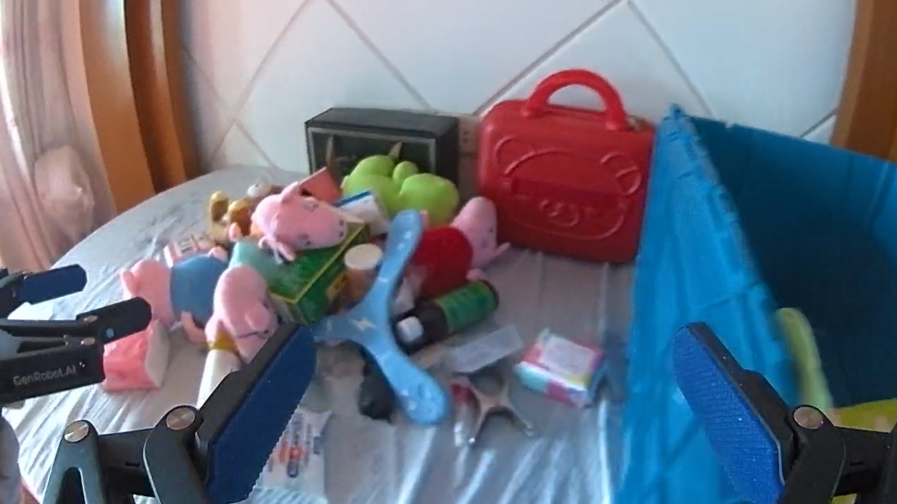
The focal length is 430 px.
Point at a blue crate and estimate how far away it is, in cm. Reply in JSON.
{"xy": [782, 208], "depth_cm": 48.9}
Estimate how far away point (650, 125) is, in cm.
62.9
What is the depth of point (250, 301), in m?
0.425
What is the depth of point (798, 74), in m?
0.629
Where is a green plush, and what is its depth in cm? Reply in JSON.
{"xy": [399, 185], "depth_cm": 67.1}
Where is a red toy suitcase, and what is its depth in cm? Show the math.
Pixel: (563, 173)
Opposite edges: (551, 252), (575, 69)
Size in the image = √((575 − 551)² + (252 − 69)²) = 185 px
Physical size ≈ 28.9 cm
Distance = focal length × physical size ÷ size in the image = 430 × 28.9 ÷ 185 = 67.2 cm
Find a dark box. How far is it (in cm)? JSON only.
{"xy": [348, 135], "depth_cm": 72.6}
